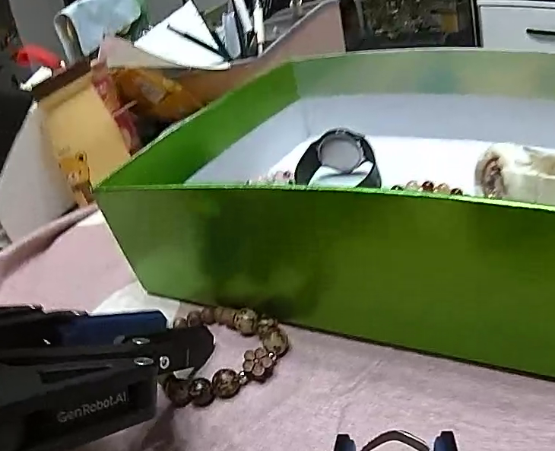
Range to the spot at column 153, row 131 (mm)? 559 mm
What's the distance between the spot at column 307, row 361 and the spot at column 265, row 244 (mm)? 53 mm
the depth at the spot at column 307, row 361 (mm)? 192 mm
